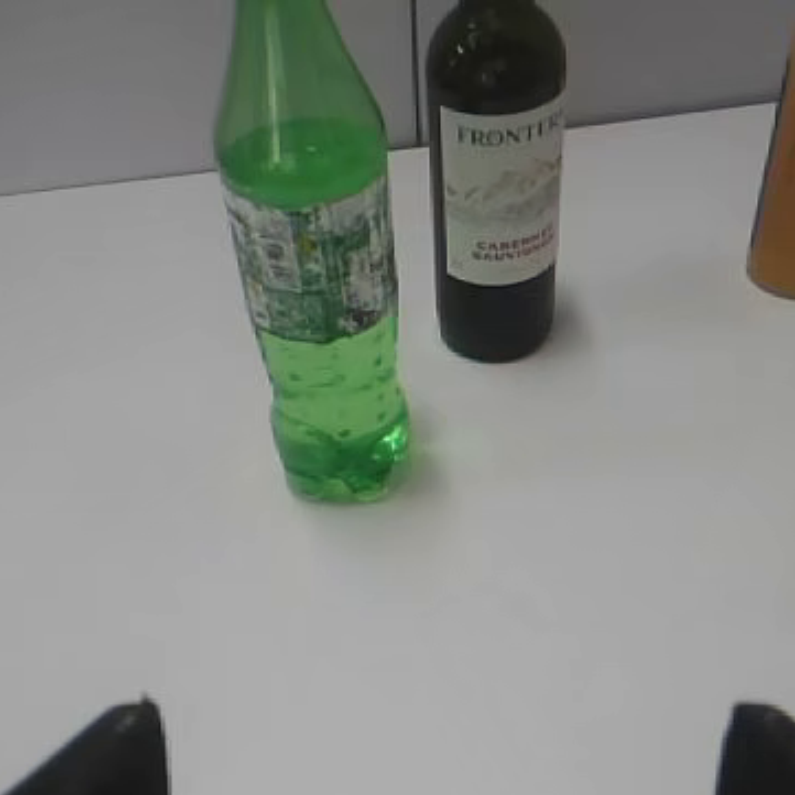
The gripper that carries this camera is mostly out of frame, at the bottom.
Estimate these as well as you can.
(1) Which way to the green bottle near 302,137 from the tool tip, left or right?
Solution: left
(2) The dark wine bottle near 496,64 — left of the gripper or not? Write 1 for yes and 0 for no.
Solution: 0
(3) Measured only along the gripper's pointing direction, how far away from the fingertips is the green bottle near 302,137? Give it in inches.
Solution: 11.2
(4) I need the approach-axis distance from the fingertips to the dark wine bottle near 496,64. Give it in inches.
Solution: 14.6
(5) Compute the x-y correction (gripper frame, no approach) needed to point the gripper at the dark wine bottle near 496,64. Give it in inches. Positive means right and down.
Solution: (1.1, -3.3)
